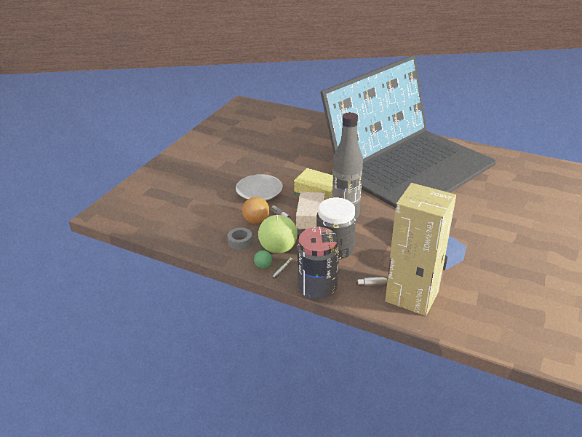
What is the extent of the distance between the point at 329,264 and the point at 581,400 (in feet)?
1.440

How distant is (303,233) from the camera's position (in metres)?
1.002

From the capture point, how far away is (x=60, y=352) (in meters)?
2.029

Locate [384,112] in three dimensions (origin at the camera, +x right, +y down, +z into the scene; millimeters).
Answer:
(230, -260, 1415)

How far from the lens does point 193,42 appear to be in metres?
4.097

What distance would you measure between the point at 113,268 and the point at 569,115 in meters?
2.756

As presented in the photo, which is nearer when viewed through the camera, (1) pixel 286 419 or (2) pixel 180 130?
(1) pixel 286 419

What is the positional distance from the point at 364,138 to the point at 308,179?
19.9 cm

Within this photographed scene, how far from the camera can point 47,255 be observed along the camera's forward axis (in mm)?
2465

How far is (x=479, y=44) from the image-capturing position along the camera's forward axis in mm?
4272

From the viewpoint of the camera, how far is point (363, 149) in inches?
54.65

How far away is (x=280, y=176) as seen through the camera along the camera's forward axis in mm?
1372

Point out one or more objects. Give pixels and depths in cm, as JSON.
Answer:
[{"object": "ball", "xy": [255, 210], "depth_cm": 118.3}]

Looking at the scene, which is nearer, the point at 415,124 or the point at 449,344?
the point at 449,344

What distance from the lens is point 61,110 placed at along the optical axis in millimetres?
3626

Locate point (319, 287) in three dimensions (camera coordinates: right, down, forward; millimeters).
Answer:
(50, 121, 1010)

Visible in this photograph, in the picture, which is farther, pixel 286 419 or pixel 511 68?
pixel 511 68

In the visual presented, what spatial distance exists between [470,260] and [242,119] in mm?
785
